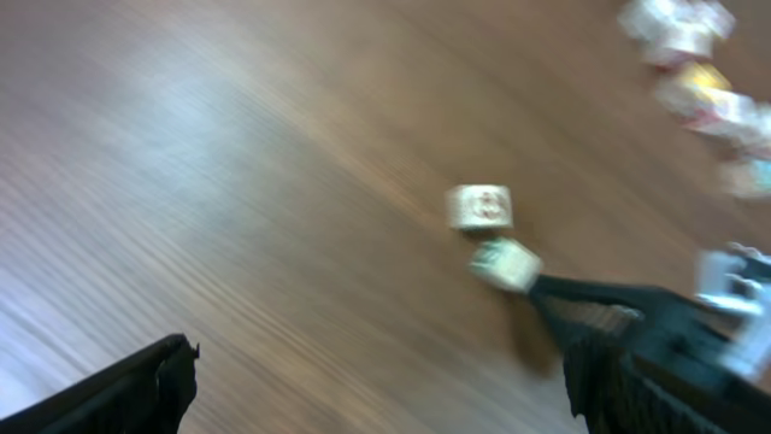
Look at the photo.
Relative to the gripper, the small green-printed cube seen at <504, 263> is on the right.
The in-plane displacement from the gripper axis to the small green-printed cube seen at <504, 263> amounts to 88 mm right and 86 mm down.
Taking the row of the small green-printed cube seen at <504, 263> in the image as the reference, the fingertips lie below it.
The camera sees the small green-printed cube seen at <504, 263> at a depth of 290 mm.
